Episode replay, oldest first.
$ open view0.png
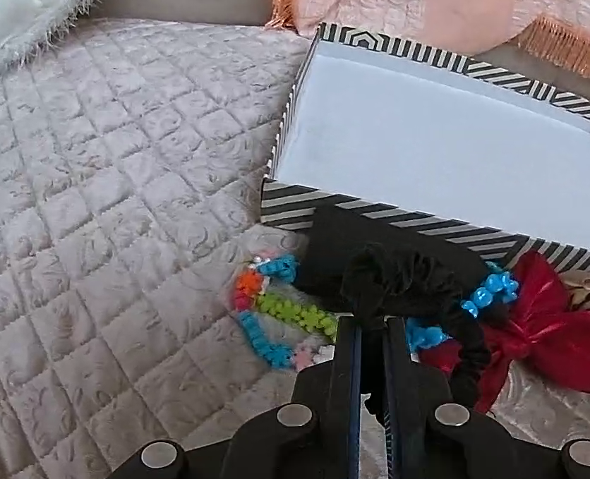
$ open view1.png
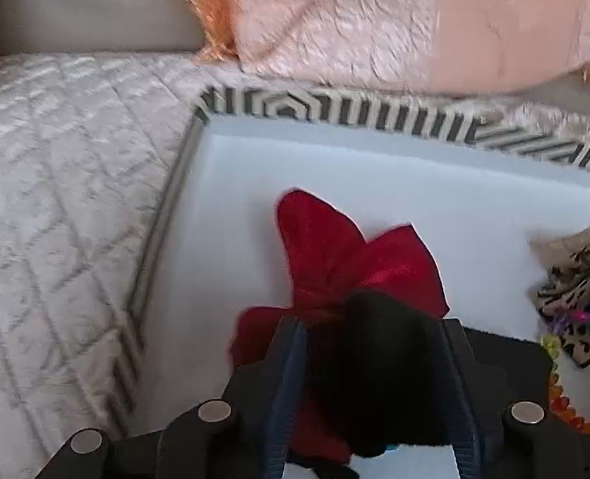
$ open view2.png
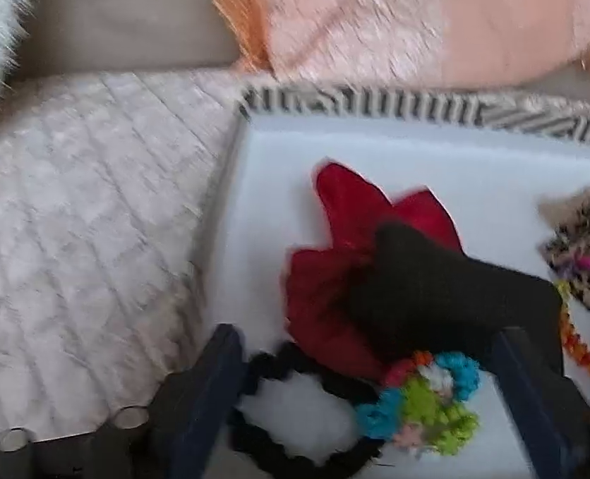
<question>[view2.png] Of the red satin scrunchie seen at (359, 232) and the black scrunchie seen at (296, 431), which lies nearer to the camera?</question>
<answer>the black scrunchie</answer>
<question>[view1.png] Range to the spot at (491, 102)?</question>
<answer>around 27.6 cm</answer>
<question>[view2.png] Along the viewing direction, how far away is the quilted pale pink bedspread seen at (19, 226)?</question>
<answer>around 24.5 cm</answer>
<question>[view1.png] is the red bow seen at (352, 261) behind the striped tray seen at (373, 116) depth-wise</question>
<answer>no</answer>
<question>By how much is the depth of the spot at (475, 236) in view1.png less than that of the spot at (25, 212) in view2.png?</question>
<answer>4.2 cm</answer>
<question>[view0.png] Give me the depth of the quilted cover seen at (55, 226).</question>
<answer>around 23.5 cm</answer>
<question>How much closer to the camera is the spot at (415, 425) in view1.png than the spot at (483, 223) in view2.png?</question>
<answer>10.2 cm</answer>
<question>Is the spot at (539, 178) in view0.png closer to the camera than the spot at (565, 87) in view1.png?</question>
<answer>no</answer>
